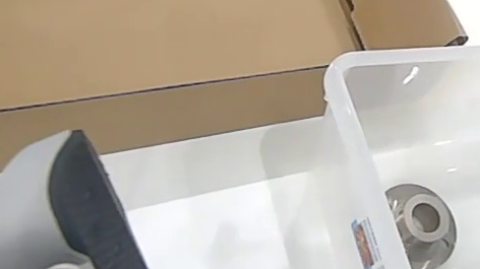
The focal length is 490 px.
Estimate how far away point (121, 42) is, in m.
0.320
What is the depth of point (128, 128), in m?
0.262
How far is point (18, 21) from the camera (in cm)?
30.9
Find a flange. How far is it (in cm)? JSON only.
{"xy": [421, 220], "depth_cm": 29.7}
